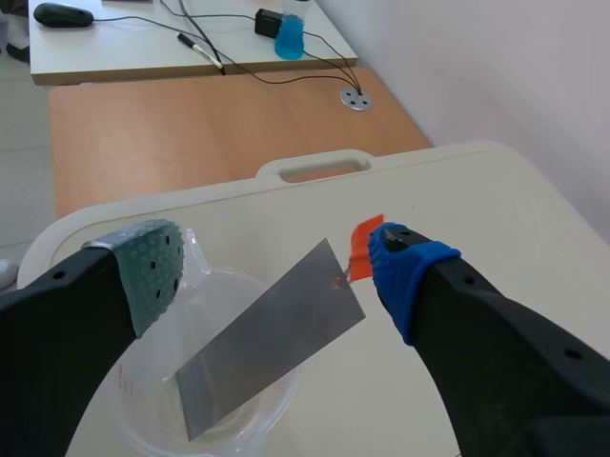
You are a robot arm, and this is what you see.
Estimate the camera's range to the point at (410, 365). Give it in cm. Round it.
28 cm.

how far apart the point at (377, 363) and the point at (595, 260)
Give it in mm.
275 mm.

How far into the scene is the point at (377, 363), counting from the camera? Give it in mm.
279 mm.

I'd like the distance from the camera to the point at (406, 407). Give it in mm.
264 mm.

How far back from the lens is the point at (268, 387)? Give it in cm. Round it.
19 cm.

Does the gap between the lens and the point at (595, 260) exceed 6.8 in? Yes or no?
Yes.

